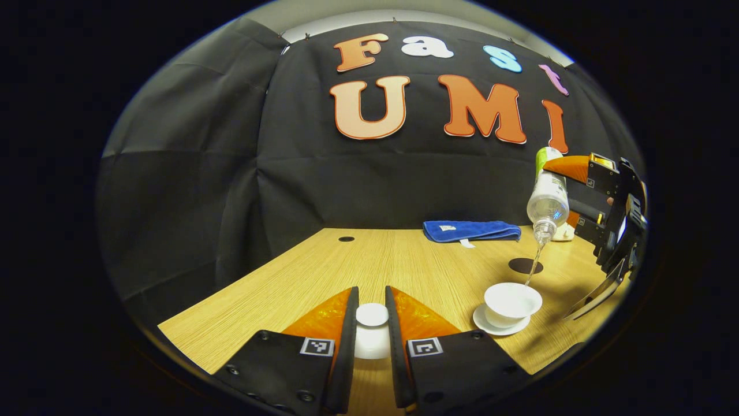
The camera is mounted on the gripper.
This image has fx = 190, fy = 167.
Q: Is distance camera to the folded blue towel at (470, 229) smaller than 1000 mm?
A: yes
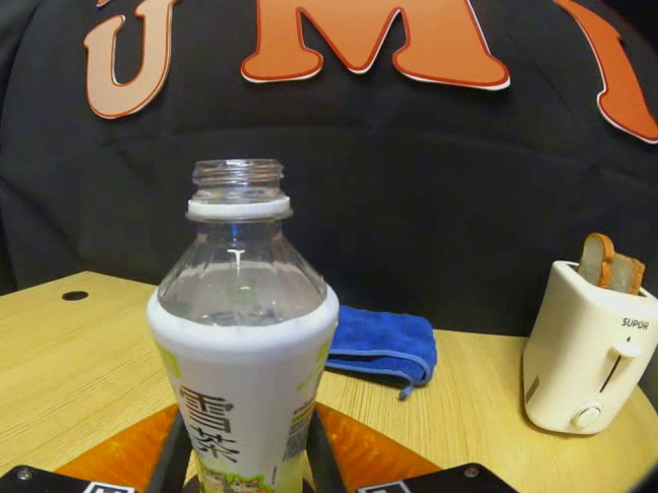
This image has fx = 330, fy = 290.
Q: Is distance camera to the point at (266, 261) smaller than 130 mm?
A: yes
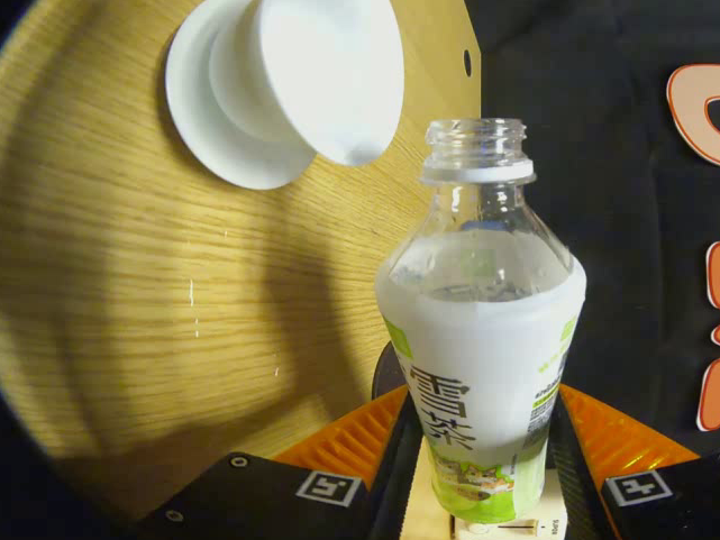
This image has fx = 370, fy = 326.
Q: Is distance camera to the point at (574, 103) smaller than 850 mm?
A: yes
